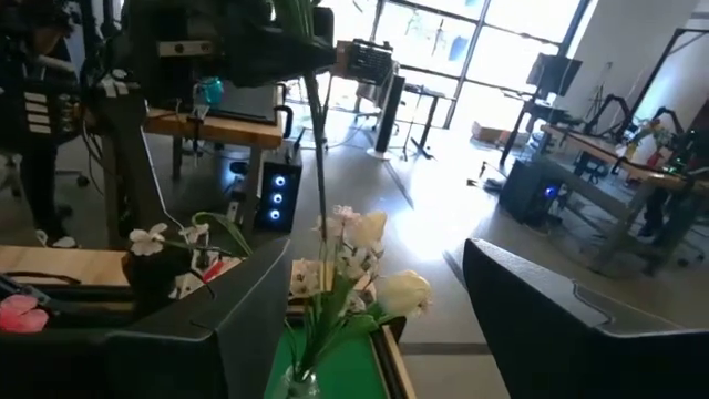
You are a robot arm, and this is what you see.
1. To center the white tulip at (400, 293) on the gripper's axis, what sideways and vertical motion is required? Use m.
The sideways and vertical offset from the gripper's axis to the white tulip at (400, 293) is 0.027 meters right and 0.117 meters down.
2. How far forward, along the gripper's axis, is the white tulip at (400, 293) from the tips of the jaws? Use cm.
Counting only the direction the gripper points, the white tulip at (400, 293) is ahead of the jaw tips by 14.5 centimeters.
